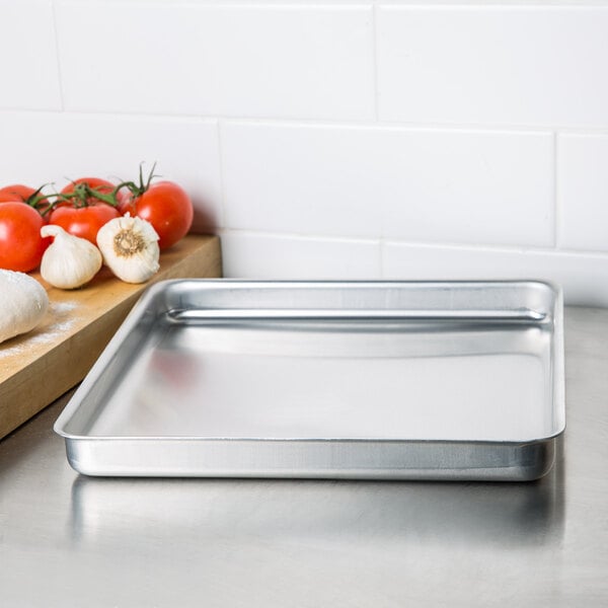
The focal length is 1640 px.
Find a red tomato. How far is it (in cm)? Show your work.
Location: (162, 211)
Endpoints: (129, 194), (190, 227)
Size in the image = sqrt((190 - 129)^2 + (227 - 194)^2) = 69 px
Physical size: about 6.0 cm
Distance = focal length * physical size / size in the image = 1640 * 6.0 / 69 = 142.6 cm
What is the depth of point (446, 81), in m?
1.366
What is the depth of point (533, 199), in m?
1.378
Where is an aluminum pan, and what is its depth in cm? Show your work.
Location: (326, 381)
Endpoints: (71, 401), (561, 373)
Size in the image = sqrt((561 - 71)^2 + (401 - 373)^2) = 491 px
Physical size: about 37.2 cm
Distance = focal length * physical size / size in the image = 1640 * 37.2 / 491 = 124.3 cm
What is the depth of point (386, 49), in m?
1.374
